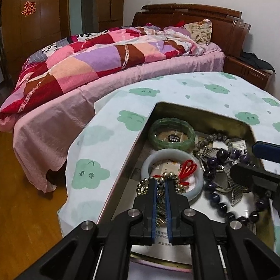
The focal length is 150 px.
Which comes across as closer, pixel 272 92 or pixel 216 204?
pixel 216 204

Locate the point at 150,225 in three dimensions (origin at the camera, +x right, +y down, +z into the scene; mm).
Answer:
(4, 45, 70)

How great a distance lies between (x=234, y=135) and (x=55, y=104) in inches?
27.69

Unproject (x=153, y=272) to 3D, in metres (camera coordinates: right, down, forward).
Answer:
(0.007, 0.117, 0.095)

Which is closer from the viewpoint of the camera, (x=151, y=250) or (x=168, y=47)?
(x=151, y=250)

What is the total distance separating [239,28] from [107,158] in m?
1.885

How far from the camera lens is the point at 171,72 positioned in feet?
3.155

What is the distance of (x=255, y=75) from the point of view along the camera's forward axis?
42.20 inches

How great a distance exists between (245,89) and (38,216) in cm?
117.7

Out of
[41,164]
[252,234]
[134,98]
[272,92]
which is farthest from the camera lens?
[272,92]

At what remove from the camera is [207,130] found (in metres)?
0.220

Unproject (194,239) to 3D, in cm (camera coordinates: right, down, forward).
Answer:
(2.4, 4.7, 5.6)

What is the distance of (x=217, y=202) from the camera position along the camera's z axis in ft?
0.451

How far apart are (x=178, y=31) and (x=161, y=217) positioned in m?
1.767

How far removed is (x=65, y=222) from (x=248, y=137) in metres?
0.271

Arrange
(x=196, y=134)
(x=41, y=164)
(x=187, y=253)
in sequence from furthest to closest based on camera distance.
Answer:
1. (x=41, y=164)
2. (x=196, y=134)
3. (x=187, y=253)

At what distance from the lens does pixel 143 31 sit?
126.8 cm

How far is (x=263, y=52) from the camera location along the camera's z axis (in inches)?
42.57

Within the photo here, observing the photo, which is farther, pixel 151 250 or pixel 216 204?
pixel 216 204

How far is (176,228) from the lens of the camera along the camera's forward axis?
0.067 metres

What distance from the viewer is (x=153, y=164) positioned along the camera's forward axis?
0.178 metres

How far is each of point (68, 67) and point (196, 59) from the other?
3.267 feet

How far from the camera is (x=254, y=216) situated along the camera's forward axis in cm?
10.1
